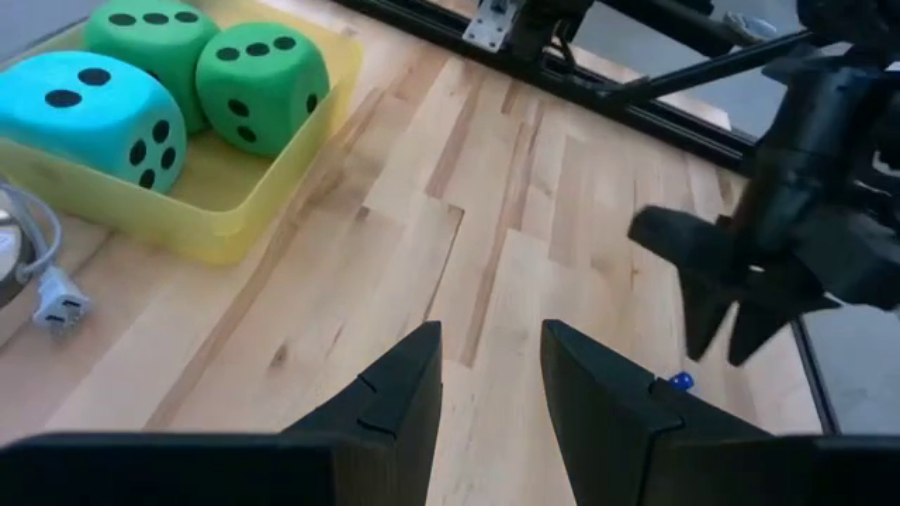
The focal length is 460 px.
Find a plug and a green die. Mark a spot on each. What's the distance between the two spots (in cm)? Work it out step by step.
Plug: at (63, 308), depth ~ 26.1 cm
Green die: at (260, 65), depth ~ 33.5 cm
Offset in the image plane ~ 19.1 cm
Depth offset = 33.5 - 26.1 = 7.4 cm
Distance = sqrt(offset in the image plane**2 + depth offset**2) = sqrt(19.1**2 + 7.4**2) = 20.5 cm
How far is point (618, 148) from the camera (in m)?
0.580
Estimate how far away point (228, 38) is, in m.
0.345
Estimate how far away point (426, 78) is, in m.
0.549
